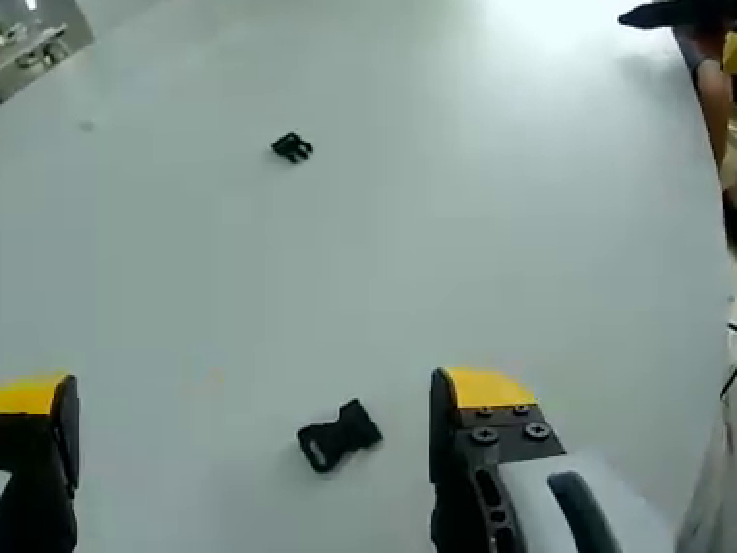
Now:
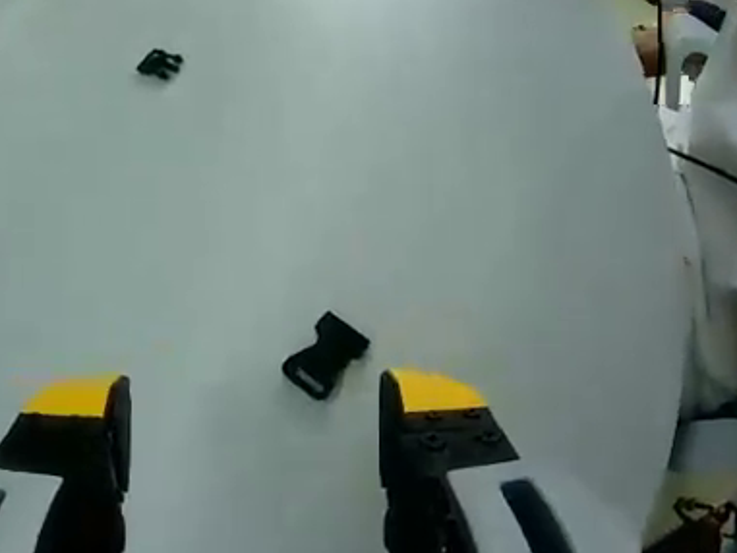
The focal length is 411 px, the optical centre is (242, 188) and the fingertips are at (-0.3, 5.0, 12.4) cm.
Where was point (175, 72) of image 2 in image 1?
[303, 158]
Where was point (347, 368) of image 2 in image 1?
[354, 453]
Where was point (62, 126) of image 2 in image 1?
[188, 174]
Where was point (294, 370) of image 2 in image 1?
[308, 440]
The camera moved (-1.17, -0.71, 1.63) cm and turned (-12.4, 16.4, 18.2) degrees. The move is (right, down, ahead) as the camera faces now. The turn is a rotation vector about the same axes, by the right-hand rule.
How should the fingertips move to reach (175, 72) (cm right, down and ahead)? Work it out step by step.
In image 1: (303, 158)
Lens distortion: too large to triangulate
Depth ~ 24.5 cm
Right of the camera ~ -4.2 cm
Down from the camera ~ -7.2 cm
From the fingertips = (right, down, depth) - fingertips = (-4.2, -7.2, 24.5) - (-0.3, 5.0, 12.4) = (-3.9, -12.2, 12.1) cm
Is that point where the fingertips would close? no
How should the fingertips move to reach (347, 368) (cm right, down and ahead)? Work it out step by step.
In image 1: (354, 453)
Lens distortion: too large to triangulate
Depth ~ 13.4 cm
Right of the camera ~ 3.7 cm
Down from the camera ~ 6.4 cm
From the fingertips = (right, down, depth) - fingertips = (3.7, 6.4, 13.4) - (-0.3, 5.0, 12.4) = (4.0, 1.4, 1.0) cm
Is that point where the fingertips would close? maybe
